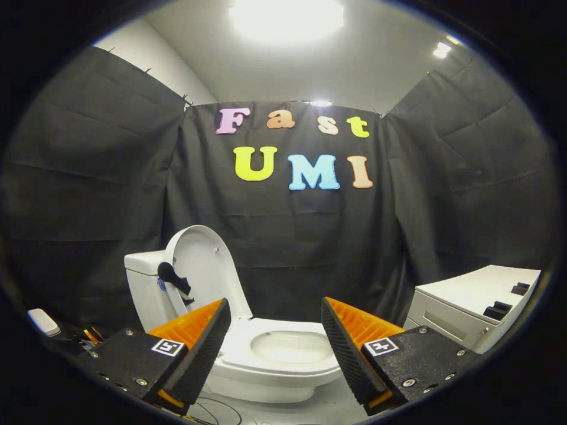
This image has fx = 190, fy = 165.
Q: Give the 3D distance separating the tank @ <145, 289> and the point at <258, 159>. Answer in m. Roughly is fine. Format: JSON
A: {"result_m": 1.3}
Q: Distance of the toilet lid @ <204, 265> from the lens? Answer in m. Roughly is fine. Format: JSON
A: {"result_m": 0.6}
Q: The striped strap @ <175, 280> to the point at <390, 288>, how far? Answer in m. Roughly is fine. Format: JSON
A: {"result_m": 1.3}
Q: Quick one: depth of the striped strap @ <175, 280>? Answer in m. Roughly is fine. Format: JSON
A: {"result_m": 0.4}
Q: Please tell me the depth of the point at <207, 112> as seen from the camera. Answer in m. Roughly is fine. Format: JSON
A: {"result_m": 1.5}
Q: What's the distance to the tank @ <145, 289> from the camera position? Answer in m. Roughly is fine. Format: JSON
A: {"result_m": 0.4}
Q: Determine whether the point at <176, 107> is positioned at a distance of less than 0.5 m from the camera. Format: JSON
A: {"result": false}
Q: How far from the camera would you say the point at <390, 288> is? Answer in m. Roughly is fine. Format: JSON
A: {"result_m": 1.1}
